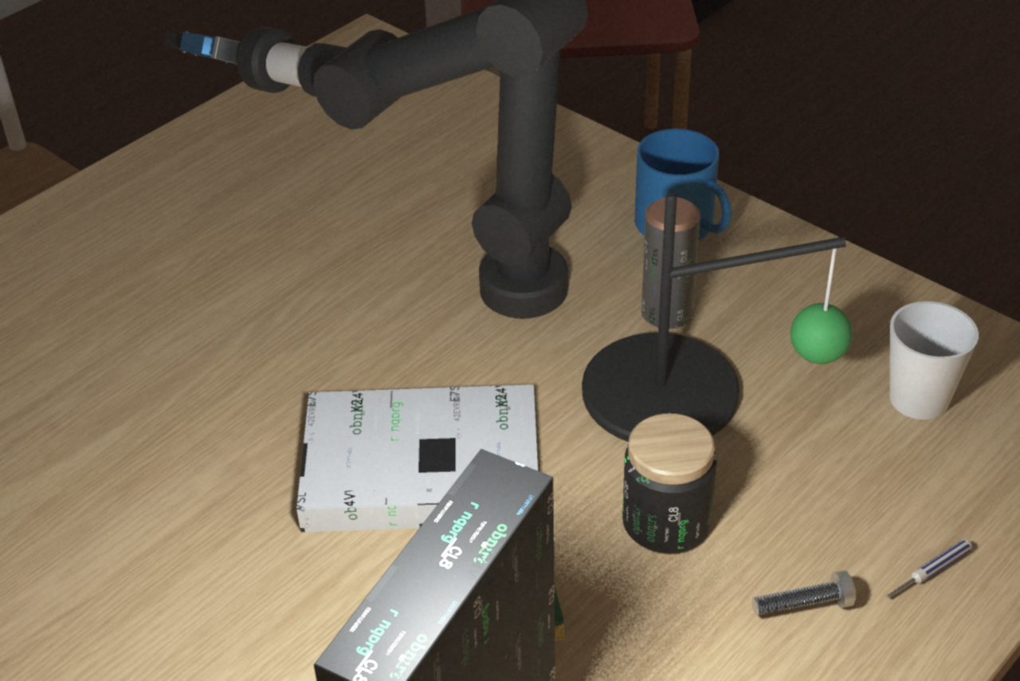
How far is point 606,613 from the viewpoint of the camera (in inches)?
50.31

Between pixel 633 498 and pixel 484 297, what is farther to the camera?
pixel 484 297

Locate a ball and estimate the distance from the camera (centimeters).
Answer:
(821, 333), 137.5 centimeters

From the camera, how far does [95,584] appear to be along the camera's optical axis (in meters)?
1.315

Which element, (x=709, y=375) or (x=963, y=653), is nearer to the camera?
(x=963, y=653)

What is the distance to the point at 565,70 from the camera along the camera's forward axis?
3.556 m

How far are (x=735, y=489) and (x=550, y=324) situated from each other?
11.10 inches

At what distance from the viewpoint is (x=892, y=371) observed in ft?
4.675

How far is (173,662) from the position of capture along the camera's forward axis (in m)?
1.253

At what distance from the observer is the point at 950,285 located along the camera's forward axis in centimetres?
295.1

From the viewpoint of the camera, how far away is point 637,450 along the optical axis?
4.178ft

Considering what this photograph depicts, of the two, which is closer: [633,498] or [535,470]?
[535,470]

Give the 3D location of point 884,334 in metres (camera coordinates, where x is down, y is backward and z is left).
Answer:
(-0.006, -1.526, -0.378)

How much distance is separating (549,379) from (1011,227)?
1.887 m

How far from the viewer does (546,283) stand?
154.4cm

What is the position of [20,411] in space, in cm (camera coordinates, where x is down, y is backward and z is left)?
(6.9, -147.7, 47.8)

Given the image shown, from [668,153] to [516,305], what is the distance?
26.7 cm

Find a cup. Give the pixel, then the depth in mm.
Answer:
(925, 375), 1388 mm

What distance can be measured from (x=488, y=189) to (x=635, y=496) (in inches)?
21.52
